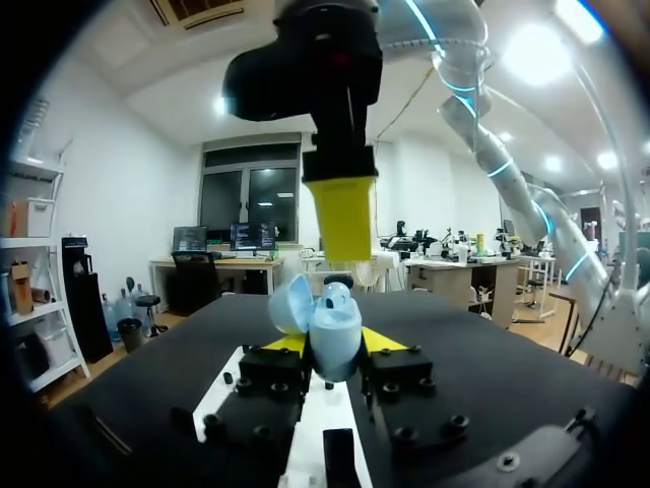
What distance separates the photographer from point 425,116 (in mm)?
2104

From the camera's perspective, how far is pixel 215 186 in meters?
2.76

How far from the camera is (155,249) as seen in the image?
1911 mm

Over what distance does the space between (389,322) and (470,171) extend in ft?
11.00

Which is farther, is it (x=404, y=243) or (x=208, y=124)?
(x=208, y=124)

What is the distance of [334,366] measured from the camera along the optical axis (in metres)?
0.09

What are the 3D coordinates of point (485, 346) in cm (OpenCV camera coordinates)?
(24.7, 15.9, 25.6)

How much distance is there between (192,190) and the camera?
262.6 cm

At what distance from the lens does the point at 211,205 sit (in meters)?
2.75

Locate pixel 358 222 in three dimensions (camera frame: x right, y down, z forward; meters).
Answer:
(0.012, -0.013, 0.105)

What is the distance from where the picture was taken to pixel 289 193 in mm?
2811

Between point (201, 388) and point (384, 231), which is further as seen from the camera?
point (384, 231)

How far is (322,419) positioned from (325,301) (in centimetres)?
14.1

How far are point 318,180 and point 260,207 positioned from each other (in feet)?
9.63

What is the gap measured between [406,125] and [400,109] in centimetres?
39.9

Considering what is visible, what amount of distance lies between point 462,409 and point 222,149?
142.31 inches

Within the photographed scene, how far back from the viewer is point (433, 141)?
2.66 metres

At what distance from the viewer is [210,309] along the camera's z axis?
1.559 ft

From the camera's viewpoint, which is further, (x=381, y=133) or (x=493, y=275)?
(x=381, y=133)

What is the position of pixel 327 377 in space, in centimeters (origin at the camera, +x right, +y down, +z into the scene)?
(-0.3, 6.6, 9.5)

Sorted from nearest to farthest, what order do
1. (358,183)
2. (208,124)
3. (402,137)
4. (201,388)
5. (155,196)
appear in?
(358,183)
(201,388)
(155,196)
(208,124)
(402,137)

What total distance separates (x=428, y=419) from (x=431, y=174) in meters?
3.13

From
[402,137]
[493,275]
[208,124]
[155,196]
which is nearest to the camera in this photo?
[493,275]
